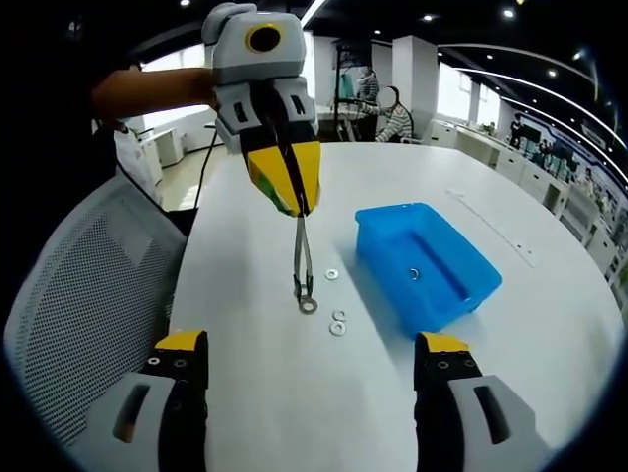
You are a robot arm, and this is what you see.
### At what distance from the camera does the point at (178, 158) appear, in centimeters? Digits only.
321.3

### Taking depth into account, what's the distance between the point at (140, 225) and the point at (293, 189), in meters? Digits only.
0.249

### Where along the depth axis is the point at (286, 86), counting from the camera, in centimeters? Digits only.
14.5

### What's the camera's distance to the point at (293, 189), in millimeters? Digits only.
124

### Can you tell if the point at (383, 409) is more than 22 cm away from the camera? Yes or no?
No.

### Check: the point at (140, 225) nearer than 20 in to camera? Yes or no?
Yes.

